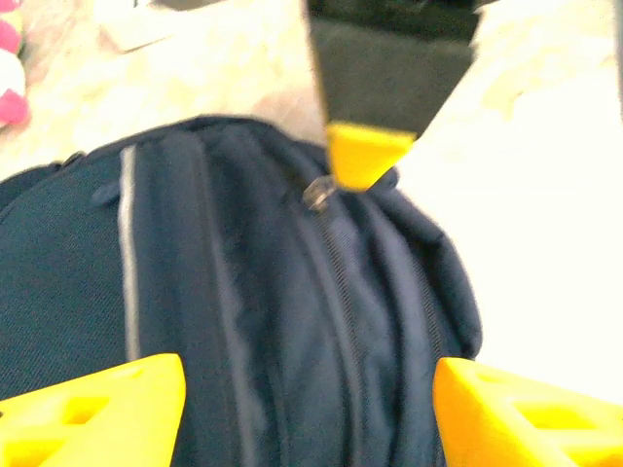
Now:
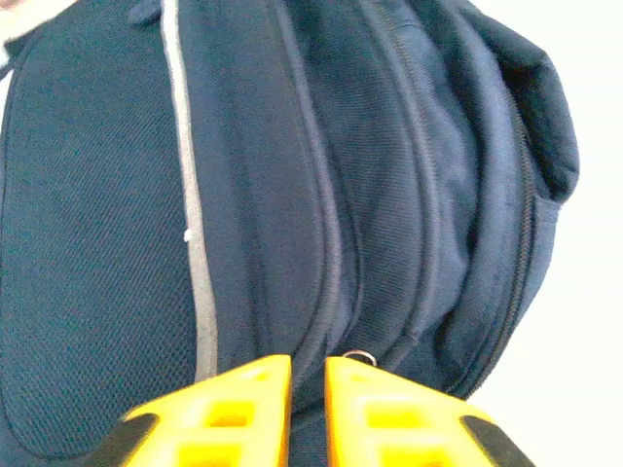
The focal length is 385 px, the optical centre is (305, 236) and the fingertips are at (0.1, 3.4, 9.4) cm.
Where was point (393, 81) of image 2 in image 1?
[318, 283]
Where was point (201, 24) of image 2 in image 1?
[152, 214]
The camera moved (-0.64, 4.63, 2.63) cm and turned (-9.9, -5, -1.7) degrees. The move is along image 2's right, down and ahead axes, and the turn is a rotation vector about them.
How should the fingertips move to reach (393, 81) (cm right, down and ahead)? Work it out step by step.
Same point in image 1: (318, 283)
Lens distortion: small
Without the rotation = (318, 283) rotated by (9.9, 5, 1.7) degrees = (351, 217)
Shift in y = 217 - 81 = 136 px
Pixels from centre = 217 - 236 = -19 px
Depth = (focal length × move down - pixels from centre × move ahead) / shift = (385 × 4.63 - (-19) × 2.63) / 136 = (1782.55 - (-49.97)) / 136 = 1832.52 / 136 = 13.5 cm
Right of the camera = (x - centre x) × depth / focal length = (393 - 305) × 13.5 / 385 = 3.1 cm
Down from the camera = (y - centre y) × depth / focal length = (81 - 236) × 13.5 / 385 = -5.4 cm
Offset = (right, down, depth) - fingertips = (3.1, -5.4, 13.5) - (0.1, 3.4, 9.4) = (3.0, -8.8, 4.1) cm
If I closed now, would that point be between the fingertips? no
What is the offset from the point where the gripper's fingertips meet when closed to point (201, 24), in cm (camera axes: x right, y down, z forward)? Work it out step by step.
Same point in image 1: (152, 214)
Lens distortion: small
Without the rotation = (152, 214) rotated by (9.9, 5, 1.7) degrees = (188, 144)
Shift in y = 144 - 24 = 120 px
Pixels from centre = 144 - 236 = -92 px
Depth = (focal length × move down - pixels from centre × move ahead) / shift = (385 × 4.63 - (-92) × 2.63) / 120 = (1782.55 - (-241.96)) / 120 = 2024.51 / 120 = 16.9 cm
Right of the camera ≈ -4.6 cm
Down from the camera ≈ -9.5 cm
Offset = (right, down, depth) - fingertips = (-4.6, -9.5, 16.9) - (0.1, 3.4, 9.4) = (-4.7, -12.9, 7.5) cm
If I closed now, would that point be between the fingertips? no
